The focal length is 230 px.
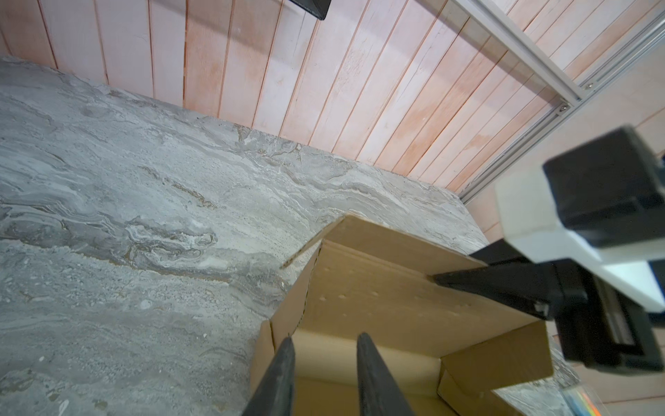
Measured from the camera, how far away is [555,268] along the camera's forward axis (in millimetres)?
137

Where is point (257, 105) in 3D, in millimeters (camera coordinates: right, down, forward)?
(-148, -222, 510)

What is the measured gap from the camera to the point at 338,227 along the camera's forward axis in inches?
6.10

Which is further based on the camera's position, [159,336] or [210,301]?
[210,301]

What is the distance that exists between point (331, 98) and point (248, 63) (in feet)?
0.605

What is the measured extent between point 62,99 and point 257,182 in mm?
311

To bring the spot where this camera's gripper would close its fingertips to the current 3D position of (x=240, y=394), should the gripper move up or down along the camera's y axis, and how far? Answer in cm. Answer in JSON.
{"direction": "down", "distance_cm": 12.6}

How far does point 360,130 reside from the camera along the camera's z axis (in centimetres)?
60.4

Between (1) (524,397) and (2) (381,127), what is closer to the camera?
(1) (524,397)

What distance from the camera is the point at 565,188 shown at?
0.284ft

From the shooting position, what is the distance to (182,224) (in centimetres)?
32.7

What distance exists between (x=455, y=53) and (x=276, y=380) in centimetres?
66.3

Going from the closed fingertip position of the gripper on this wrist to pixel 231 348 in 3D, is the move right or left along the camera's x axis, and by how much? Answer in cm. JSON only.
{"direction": "left", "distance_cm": 10.6}

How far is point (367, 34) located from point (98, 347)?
590 mm

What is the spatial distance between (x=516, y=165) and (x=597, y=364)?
0.780 m

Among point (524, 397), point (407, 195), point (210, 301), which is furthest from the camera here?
point (407, 195)

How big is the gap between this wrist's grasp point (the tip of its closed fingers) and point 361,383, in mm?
20

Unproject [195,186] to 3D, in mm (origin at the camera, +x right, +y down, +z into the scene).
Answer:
(-209, -42, 374)

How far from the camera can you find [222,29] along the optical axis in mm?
410

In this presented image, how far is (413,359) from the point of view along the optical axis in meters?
0.324

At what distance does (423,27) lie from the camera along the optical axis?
470 millimetres

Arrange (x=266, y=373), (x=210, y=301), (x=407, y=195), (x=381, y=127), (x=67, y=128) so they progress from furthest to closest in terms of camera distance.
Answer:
1. (x=407, y=195)
2. (x=381, y=127)
3. (x=67, y=128)
4. (x=210, y=301)
5. (x=266, y=373)

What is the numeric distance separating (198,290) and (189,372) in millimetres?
82

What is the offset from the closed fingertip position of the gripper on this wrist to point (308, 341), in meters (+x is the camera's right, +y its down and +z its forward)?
(-0.019, 0.089, 0.182)

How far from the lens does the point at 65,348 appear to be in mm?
210

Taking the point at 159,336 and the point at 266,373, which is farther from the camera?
the point at 159,336

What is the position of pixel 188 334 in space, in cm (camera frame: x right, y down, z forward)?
(-15.0, 12.3, 25.6)
